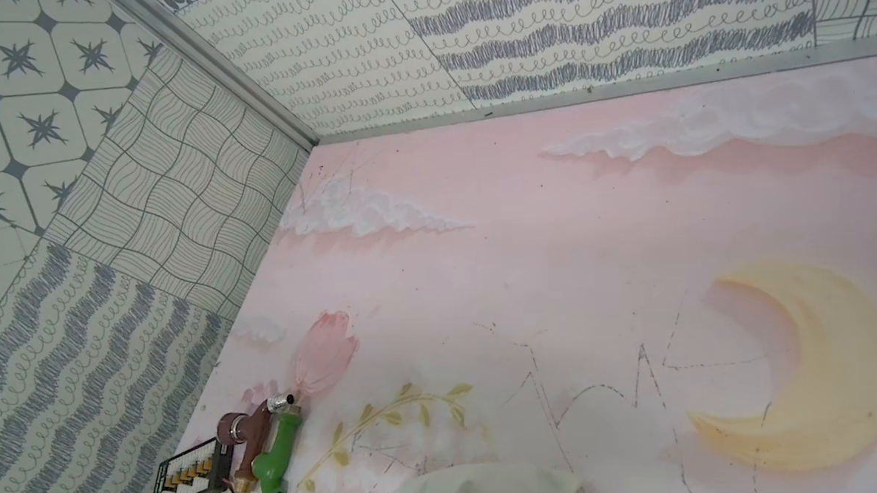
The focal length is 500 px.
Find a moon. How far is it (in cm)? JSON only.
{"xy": [833, 409], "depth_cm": 34.1}
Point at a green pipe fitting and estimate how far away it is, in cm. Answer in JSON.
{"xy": [286, 419], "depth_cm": 60.8}
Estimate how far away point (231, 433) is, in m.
0.637
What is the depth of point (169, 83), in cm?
76.5
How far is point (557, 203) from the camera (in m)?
0.547
